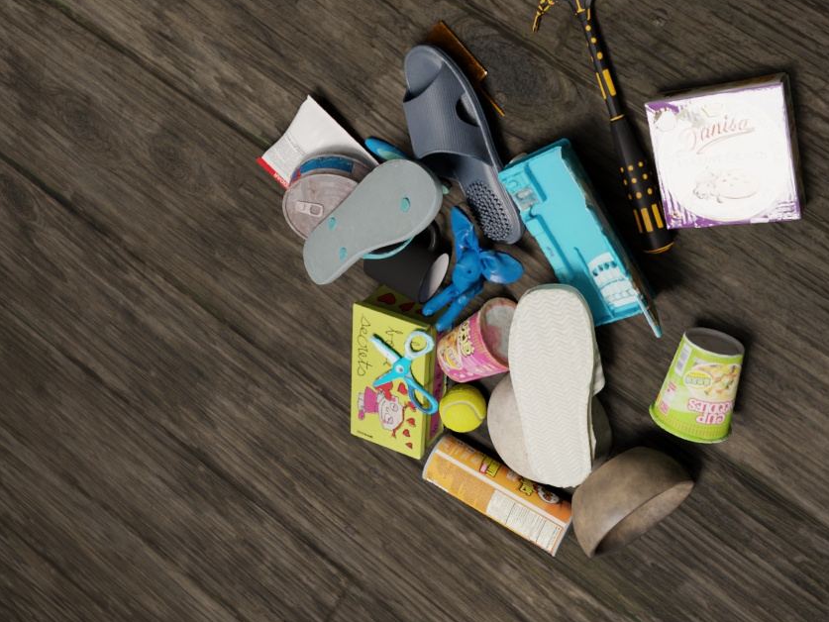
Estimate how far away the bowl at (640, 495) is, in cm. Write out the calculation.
Endpoints: (578, 542), (682, 466)
Physical size ≈ 16.2 cm
Size in the image = sqrt((682 - 578)^2 + (542 - 466)^2) = 129 px
Focal length ≈ 910 px
Depth = focal length * physical size / size in the image = 910 * 16.2 / 129 = 114.3 cm
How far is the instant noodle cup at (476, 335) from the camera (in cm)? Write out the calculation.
Endpoints: (492, 298), (492, 376)
Physical size ≈ 10.2 cm
Size in the image = 376 - 298 = 78 px
Depth = focal length * physical size / size in the image = 910 * 10.2 / 78 = 119.0 cm
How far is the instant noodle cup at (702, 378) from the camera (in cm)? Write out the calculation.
Endpoints: (728, 334), (679, 438)
Physical size ≈ 13.3 cm
Size in the image = sqrt((728 - 679)^2 + (438 - 334)^2) = 115 px
Depth = focal length * physical size / size in the image = 910 * 13.3 / 115 = 105.2 cm
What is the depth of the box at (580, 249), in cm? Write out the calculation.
Endpoints: (550, 143), (655, 336)
Physical size ≈ 25.1 cm
Size in the image = sqrt((655 - 550)^2 + (336 - 143)^2) = 220 px
Depth = focal length * physical size / size in the image = 910 * 25.1 / 220 = 103.8 cm
